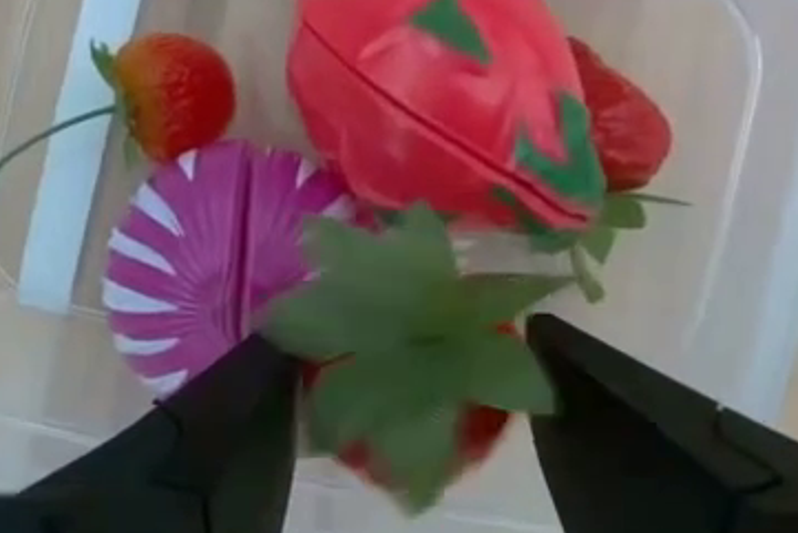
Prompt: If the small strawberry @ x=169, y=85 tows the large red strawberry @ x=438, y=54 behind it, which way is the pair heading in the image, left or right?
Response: left

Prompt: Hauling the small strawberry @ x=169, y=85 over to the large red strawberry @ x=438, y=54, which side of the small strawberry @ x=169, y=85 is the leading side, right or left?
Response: right

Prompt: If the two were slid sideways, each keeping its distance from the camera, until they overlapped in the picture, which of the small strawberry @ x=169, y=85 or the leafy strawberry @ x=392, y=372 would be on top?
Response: the leafy strawberry

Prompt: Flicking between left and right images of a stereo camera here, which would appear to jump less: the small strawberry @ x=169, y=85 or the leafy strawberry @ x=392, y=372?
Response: the small strawberry

